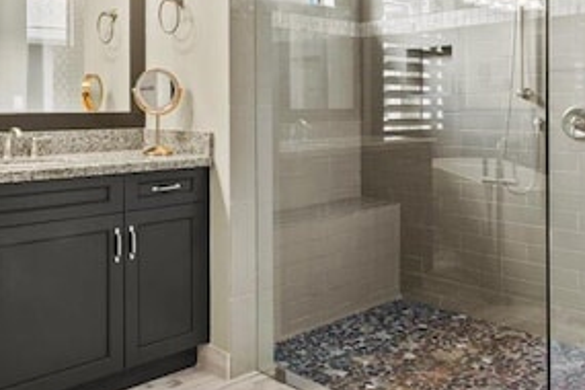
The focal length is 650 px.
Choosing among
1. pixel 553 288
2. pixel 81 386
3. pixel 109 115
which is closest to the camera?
pixel 553 288

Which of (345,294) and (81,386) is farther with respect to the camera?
(345,294)

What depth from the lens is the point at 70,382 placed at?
95.0 inches

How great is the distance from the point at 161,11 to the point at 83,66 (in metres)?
0.44

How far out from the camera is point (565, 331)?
2.15 metres

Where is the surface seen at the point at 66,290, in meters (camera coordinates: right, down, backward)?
(-0.80, 0.33, -2.36)

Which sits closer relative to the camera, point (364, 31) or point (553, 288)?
point (553, 288)

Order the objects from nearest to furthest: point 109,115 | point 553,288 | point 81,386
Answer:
point 553,288
point 81,386
point 109,115

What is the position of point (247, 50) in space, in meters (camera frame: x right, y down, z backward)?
(-0.19, -0.62, -2.68)

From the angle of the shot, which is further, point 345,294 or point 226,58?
point 345,294

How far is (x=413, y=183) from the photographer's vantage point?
299cm

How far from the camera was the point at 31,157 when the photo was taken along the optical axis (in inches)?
109

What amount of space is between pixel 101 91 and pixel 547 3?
6.47 feet

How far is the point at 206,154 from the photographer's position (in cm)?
275

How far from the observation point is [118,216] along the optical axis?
2.46 m

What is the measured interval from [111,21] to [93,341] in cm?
145

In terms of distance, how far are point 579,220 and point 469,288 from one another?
2.55 feet

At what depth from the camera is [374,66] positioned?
2.93 meters

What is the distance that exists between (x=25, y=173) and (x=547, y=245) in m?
1.74

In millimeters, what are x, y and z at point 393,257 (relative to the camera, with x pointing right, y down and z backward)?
(480, 286, -3134)

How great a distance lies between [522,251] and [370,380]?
78cm

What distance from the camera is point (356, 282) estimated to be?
3.14m

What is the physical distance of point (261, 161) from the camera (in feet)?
9.17
